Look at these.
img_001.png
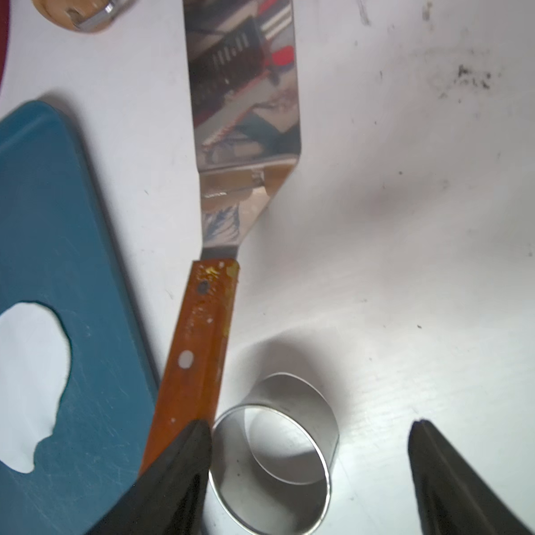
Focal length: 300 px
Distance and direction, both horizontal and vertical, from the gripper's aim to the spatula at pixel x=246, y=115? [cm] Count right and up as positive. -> (-4.0, +8.2)
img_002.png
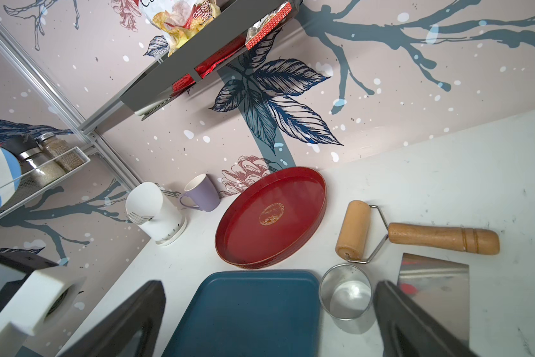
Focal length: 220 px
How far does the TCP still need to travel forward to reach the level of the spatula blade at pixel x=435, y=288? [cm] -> 11.4
